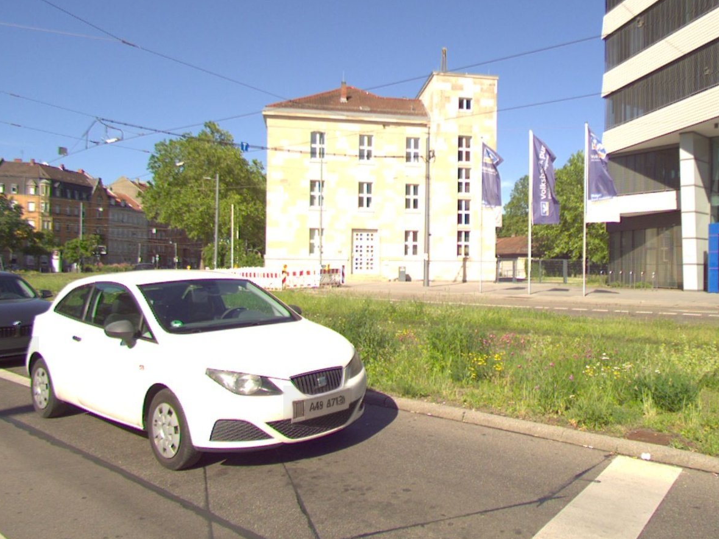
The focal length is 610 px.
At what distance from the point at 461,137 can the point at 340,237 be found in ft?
38.6

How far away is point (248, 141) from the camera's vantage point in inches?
914

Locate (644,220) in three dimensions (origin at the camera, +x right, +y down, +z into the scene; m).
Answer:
(18.00, -3.00, 36.73)

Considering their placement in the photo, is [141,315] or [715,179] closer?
[141,315]

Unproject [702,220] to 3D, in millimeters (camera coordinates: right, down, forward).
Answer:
(18262, -2538, 30599)

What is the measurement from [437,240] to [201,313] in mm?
39643

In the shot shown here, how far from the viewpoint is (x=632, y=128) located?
111 ft

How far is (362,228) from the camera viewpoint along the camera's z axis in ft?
151

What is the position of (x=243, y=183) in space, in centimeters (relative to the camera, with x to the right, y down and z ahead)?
(-1403, -1034, 7665)

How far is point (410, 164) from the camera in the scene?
46664mm

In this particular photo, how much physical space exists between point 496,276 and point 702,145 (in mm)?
18295

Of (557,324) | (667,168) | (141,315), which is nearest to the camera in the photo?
(141,315)

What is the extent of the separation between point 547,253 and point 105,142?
195 ft

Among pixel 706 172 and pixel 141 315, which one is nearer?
pixel 141 315

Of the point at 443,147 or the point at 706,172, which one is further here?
the point at 443,147

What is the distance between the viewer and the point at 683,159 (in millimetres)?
30383

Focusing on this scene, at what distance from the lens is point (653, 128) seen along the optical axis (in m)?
31.8

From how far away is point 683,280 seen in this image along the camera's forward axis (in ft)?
101

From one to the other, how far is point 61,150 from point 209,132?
48874 millimetres

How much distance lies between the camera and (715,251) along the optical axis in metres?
28.8

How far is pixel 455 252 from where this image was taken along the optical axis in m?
45.3

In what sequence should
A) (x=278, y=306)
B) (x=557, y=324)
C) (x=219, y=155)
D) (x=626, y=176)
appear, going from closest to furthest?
(x=278, y=306) < (x=557, y=324) < (x=626, y=176) < (x=219, y=155)

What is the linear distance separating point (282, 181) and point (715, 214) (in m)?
29.0
